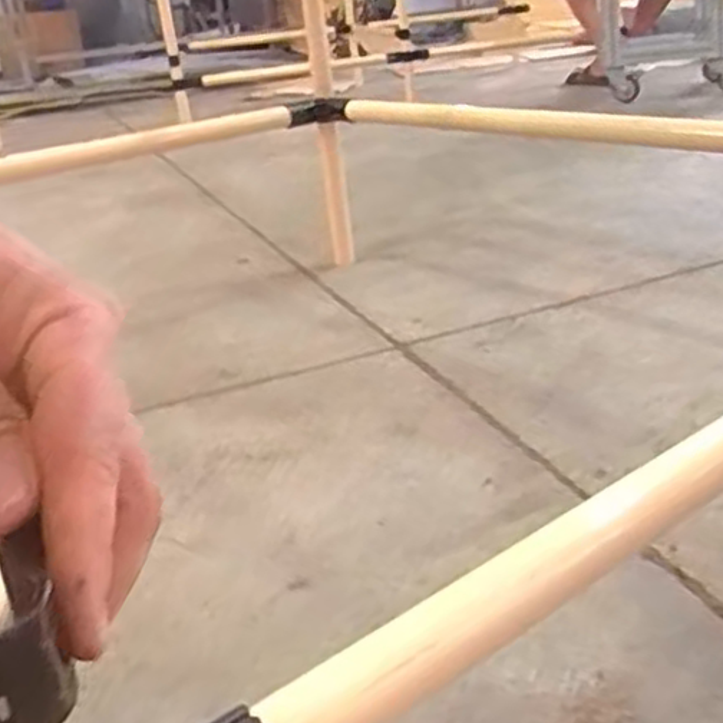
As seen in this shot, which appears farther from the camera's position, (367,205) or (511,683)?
(367,205)

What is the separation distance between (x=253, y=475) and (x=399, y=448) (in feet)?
0.402

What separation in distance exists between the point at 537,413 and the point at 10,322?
1.908ft

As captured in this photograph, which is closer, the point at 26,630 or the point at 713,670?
the point at 26,630

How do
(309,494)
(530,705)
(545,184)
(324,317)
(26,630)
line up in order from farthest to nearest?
(545,184) → (324,317) → (309,494) → (530,705) → (26,630)

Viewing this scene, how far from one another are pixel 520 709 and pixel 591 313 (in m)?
0.579

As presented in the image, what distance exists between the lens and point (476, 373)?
88.4cm

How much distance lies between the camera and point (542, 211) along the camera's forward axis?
56.54 inches

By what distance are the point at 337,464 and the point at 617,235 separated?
67.3 cm

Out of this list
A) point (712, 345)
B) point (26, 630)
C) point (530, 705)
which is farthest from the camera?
point (712, 345)

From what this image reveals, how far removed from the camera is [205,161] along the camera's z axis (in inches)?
79.44

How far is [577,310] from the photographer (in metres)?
1.008

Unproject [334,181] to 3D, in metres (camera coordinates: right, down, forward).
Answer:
(-0.036, -0.244, 1.213)

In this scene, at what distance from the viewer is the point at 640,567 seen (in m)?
0.598

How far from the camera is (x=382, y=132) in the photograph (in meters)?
2.193

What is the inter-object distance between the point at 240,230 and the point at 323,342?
0.579 metres

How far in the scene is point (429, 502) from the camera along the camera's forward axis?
0.692 meters

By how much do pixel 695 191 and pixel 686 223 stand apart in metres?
0.205

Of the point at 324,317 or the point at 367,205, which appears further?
the point at 367,205

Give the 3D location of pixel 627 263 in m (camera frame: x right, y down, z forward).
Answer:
(0.344, -0.126, 1.138)

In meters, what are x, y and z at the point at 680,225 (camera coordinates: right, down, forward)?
(0.462, -0.195, 1.262)

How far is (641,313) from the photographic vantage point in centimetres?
98.2

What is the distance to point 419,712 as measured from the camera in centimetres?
51.1
